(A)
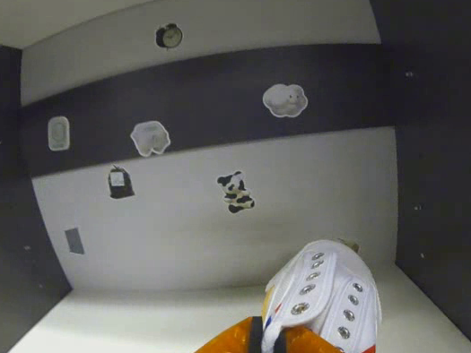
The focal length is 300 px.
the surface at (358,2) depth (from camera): 11.3 inches
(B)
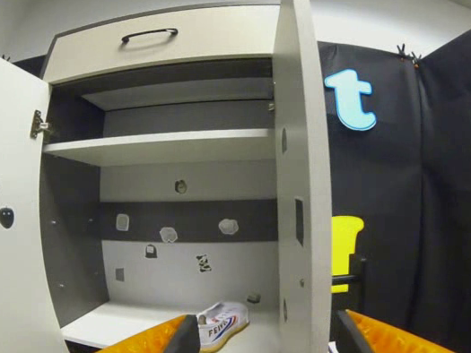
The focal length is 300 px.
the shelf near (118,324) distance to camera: 21.6 inches
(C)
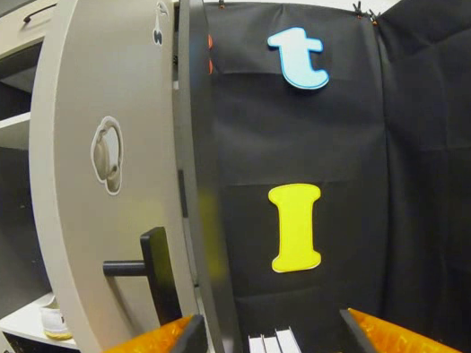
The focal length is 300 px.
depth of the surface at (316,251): 35.6 inches
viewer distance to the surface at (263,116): 36.2 inches
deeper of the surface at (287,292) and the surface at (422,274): The surface at (287,292)
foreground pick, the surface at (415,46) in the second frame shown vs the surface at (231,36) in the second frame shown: The surface at (231,36) in the second frame shown
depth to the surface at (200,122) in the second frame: 29.8 inches
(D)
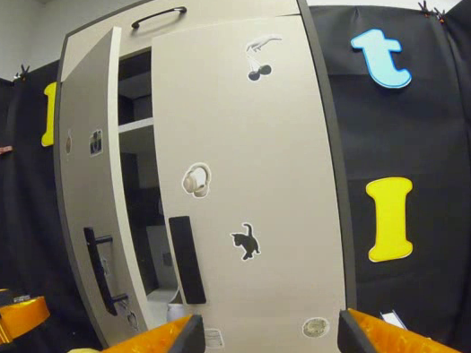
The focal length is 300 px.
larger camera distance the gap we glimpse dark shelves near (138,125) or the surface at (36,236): The surface at (36,236)
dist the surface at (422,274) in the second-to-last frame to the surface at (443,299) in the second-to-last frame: 4.9 inches
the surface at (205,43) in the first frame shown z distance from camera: 12.3 inches
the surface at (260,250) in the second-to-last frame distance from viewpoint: 35.3 inches
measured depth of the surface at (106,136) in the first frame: 13.2 inches
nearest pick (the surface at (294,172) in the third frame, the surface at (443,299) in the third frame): The surface at (443,299) in the third frame
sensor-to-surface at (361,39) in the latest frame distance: 35.7 inches
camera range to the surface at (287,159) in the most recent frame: 15.7 inches
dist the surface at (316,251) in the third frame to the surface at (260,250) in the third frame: 7.7 inches
